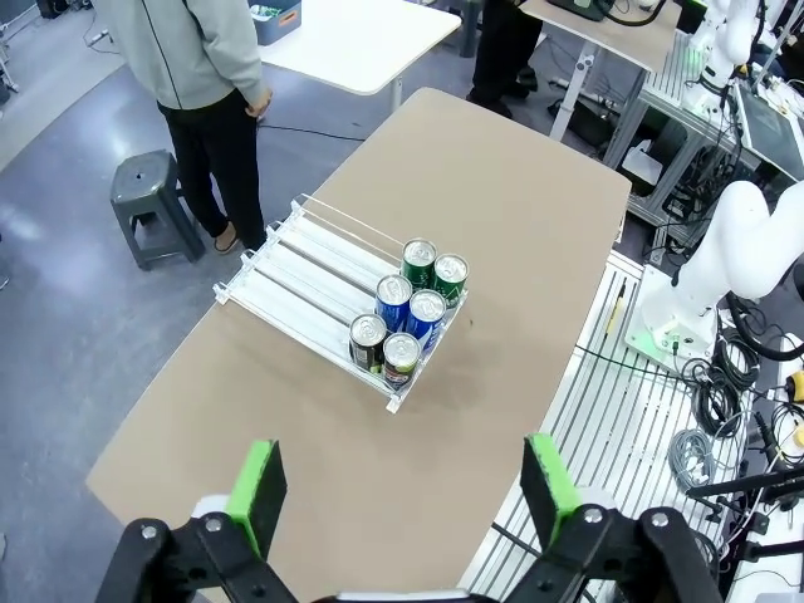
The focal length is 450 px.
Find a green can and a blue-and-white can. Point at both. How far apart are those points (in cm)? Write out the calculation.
Green can: at (420, 251), depth ≈ 67.7 cm
Blue-and-white can: at (429, 304), depth ≈ 63.6 cm
Difference across the image ≈ 8.0 cm
Depth difference = 67.7 - 63.6 = 4.1 cm
Distance = sqrt(difference across the image^2 + depth difference^2) = sqrt(8.0^2 + 4.1^2) = 9.0 cm
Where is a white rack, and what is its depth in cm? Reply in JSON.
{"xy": [317, 270], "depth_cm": 80.8}
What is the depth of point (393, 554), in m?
0.600
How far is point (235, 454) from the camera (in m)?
0.650
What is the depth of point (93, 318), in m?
1.658
